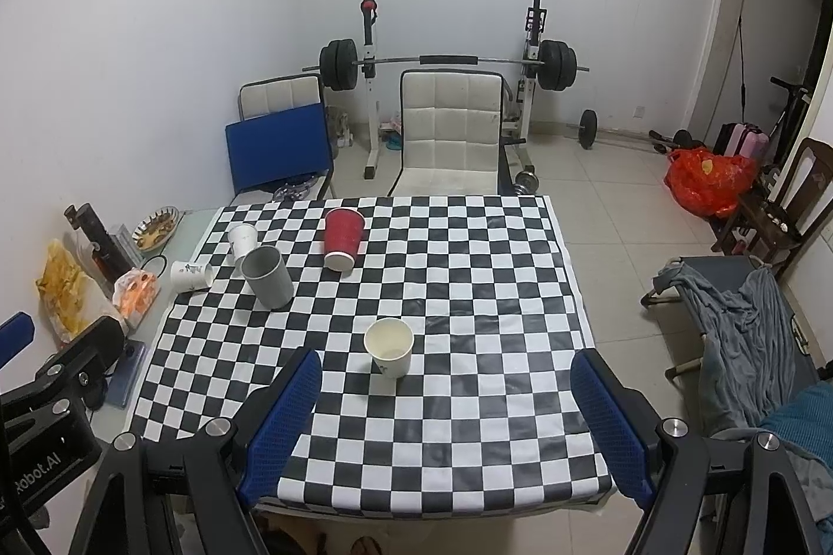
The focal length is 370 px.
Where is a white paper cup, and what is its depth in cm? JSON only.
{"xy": [390, 347], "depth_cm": 61.2}
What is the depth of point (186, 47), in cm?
95.6
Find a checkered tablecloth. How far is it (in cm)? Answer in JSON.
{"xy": [448, 385], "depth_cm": 60.4}
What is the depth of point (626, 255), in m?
1.888
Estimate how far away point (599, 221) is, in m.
2.084
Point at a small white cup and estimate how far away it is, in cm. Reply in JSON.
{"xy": [243, 240], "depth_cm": 76.0}
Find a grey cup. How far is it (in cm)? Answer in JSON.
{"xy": [266, 276], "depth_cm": 63.6}
